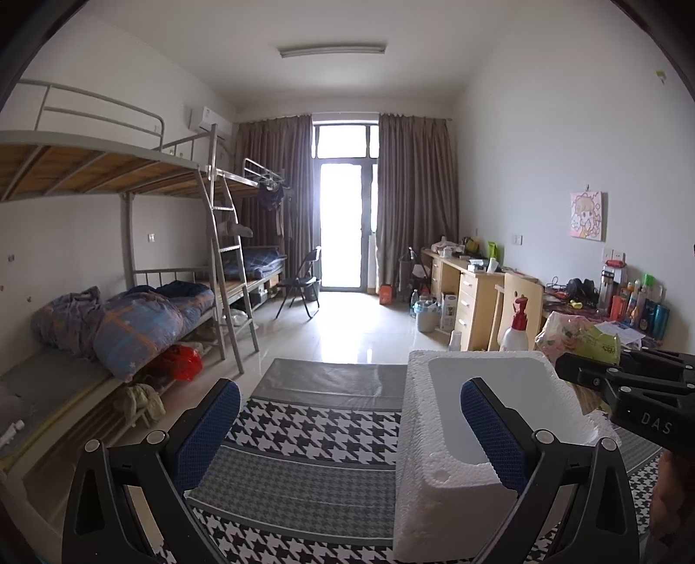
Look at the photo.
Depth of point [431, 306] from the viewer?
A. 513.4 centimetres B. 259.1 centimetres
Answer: B
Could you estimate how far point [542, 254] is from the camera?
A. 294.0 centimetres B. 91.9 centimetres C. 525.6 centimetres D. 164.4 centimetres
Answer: D
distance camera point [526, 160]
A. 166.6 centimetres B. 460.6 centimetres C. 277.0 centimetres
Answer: A
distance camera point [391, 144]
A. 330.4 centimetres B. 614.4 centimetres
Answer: A
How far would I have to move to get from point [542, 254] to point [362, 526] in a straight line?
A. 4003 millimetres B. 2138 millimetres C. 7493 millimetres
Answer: B
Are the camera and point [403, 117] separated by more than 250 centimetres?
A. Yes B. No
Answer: A
